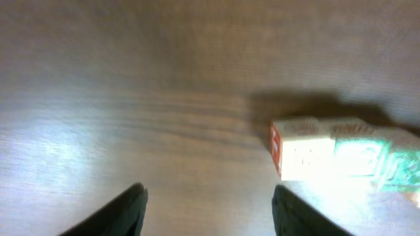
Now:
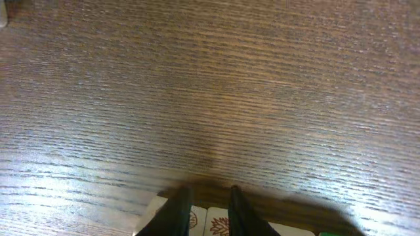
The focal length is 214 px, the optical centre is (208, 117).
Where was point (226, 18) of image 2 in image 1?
out of view
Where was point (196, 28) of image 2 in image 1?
out of view
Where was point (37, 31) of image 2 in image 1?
out of view
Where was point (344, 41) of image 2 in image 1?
out of view
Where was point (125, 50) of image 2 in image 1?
out of view
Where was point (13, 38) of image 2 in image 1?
out of view
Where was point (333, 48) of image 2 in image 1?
out of view
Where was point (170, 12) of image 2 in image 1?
out of view
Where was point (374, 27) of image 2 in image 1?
out of view
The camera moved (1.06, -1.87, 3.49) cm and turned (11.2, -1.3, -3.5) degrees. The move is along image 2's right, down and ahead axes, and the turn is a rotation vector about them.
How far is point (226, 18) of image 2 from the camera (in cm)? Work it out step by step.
In image 1: out of view, so can't triangulate
Depth by eye ≈ 10.0 cm
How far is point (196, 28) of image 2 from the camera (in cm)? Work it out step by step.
In image 1: out of view, so can't triangulate
Depth by eye ≈ 10.2 cm
